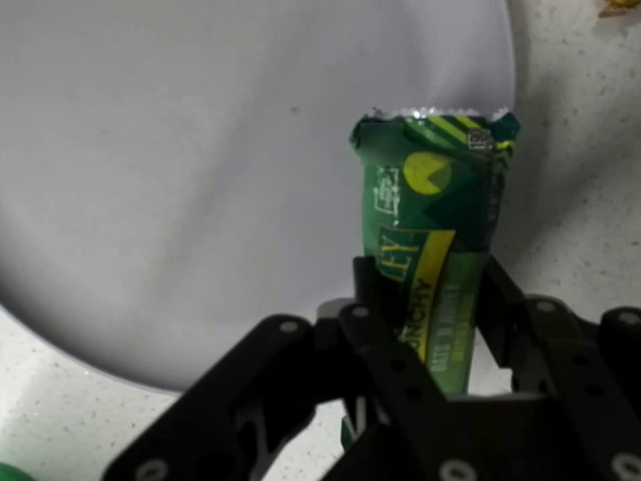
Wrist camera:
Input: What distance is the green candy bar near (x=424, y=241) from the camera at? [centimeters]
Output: About 14.0 cm
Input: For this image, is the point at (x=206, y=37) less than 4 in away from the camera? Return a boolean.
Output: False
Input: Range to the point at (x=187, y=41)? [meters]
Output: About 0.207 m
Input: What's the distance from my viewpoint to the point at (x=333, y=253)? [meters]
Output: About 0.226 m
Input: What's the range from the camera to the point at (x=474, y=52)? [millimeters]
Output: About 191 mm
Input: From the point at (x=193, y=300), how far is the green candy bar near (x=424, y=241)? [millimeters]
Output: About 139 mm
